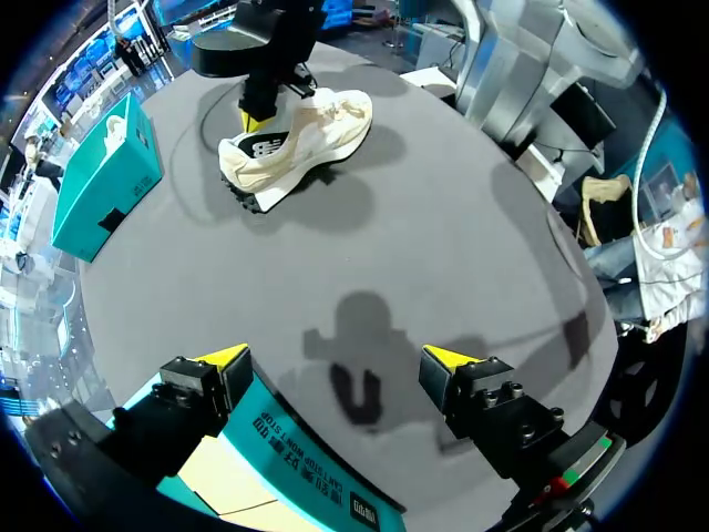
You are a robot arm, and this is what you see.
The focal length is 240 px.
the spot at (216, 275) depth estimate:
30.6 cm.
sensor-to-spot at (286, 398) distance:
26.2 cm.
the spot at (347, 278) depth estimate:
30.7 cm.
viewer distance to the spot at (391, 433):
25.0 cm.
